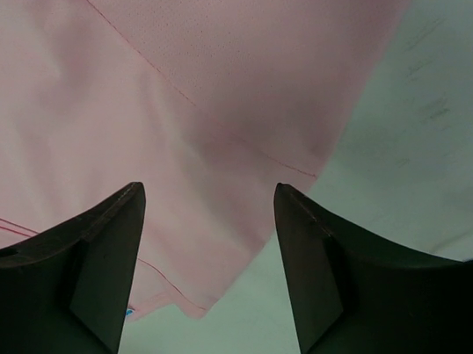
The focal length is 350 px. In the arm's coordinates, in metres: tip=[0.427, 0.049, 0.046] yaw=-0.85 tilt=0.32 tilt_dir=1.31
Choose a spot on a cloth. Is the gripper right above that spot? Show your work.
Cloth: at (196, 66)
Where the gripper would land: (222, 138)
Offset right in the image ≈ -0.012 m
Offset up in the image ≈ 0.039 m
Image right, in the arm's axes = (cos(yaw), sin(yaw)) = (cos(-0.85), sin(-0.85)) = (0.660, -0.751)
Image up, in the arm's axes = (-sin(yaw), cos(yaw)) = (0.751, 0.660)
Move = offset right · image right + offset up · image up = -0.012 · (0.660, -0.751) + 0.039 · (0.751, 0.660) = (0.021, 0.035) m
New position = tip + move = (0.427, 0.049) + (0.021, 0.035) = (0.448, 0.084) m
Distance to move = √(0.021² + 0.035²) = 0.041 m
Lined up (within 0.02 m)? 0.041 ≥ 0.02, so no
